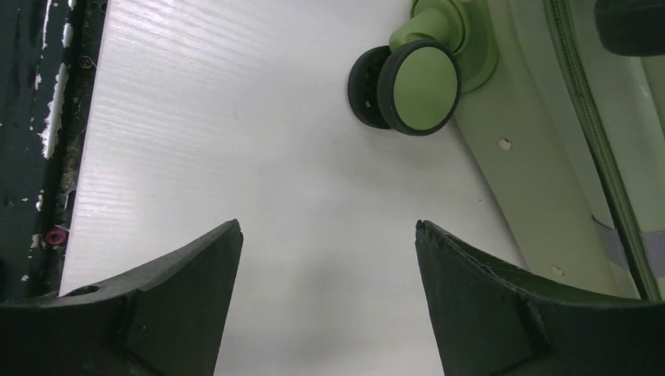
how far till the fingertips are even with the wheel near (419, 90)
Use millimeters.
Something like 84 millimeters.
pointing line of jaws within 40 millimeters of the sage-green suitcase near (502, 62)
Write 1 for yes and 0 for no.
0
How far away along the pointing direction is the sage-green suitcase from the gripper fingertips? Use millimeters.
Looks like 89 millimeters.
Need the left-right offset of the zip wrt the fingertips. Use millimeters.
Close to 145 millimeters to the right.
Would moving the gripper 50 millimeters in its pointing direction leave it still before the zip? Write 1 for yes and 0 for no.
0
is the wheel near (419, 90) more right than the gripper fingers
Write 1 for yes and 0 for no.
1
